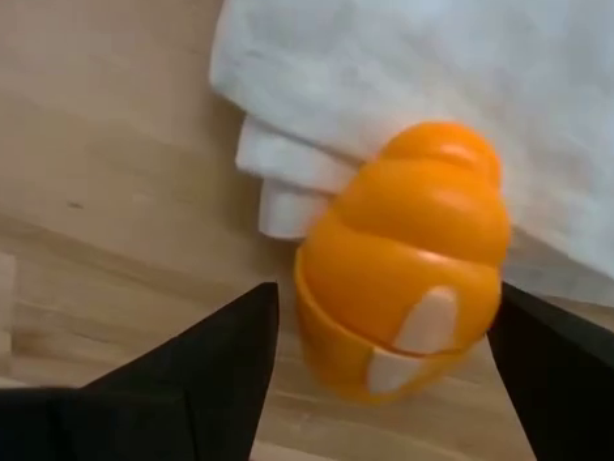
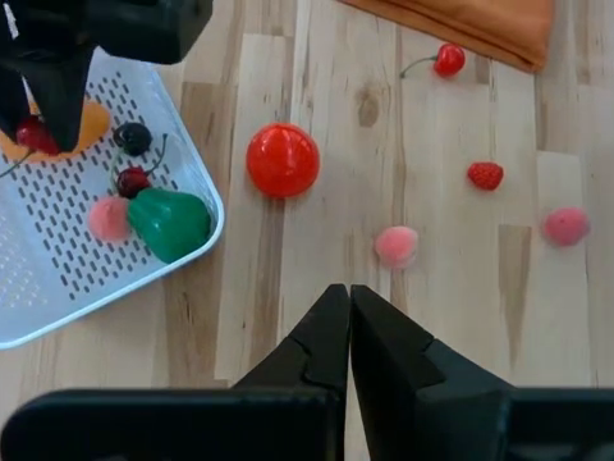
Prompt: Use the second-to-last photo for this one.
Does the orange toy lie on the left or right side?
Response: Right.

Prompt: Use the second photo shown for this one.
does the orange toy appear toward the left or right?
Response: Left.

